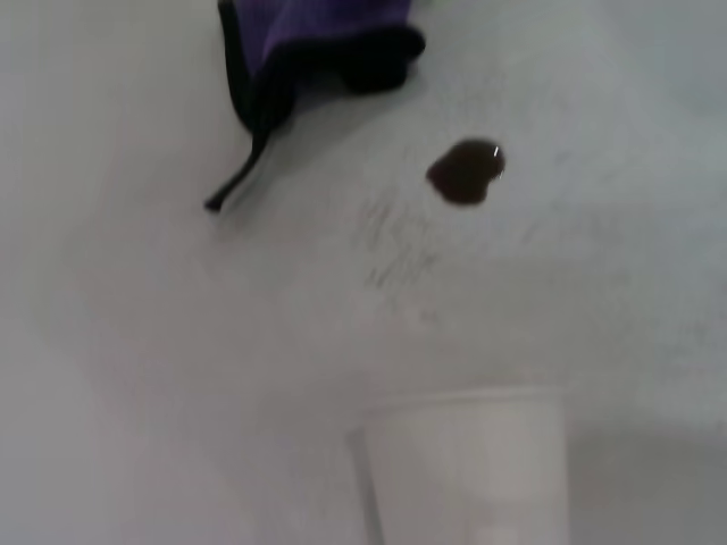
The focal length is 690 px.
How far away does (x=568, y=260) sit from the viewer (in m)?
0.300

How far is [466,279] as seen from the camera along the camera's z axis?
309 millimetres

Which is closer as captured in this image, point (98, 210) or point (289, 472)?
point (289, 472)

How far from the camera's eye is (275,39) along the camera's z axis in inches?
13.05

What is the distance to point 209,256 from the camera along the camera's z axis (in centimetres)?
34.7

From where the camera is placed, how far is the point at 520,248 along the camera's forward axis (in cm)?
30.8

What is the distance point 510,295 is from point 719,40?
0.498 ft

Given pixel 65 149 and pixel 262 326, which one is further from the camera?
pixel 65 149

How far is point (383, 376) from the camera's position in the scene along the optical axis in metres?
0.304

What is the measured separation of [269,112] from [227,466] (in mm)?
174

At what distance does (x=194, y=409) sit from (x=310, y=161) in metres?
0.134

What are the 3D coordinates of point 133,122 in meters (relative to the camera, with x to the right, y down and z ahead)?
(-0.124, -0.086, 0.389)

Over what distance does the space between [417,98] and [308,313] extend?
0.122 m

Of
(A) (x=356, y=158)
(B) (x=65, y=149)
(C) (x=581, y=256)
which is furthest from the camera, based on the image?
(B) (x=65, y=149)

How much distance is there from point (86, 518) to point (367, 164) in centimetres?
21.1

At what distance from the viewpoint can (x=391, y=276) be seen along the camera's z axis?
12.56 inches

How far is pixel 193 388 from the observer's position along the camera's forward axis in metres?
0.326

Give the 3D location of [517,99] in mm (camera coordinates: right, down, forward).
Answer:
(77, -84, 332)

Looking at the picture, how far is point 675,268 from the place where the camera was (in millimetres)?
288

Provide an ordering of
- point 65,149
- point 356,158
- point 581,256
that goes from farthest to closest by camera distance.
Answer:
point 65,149 > point 356,158 > point 581,256

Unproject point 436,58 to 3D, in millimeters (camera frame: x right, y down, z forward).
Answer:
(41, -110, 352)

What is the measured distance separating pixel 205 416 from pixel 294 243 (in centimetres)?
9.1

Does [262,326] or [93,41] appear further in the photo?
[93,41]
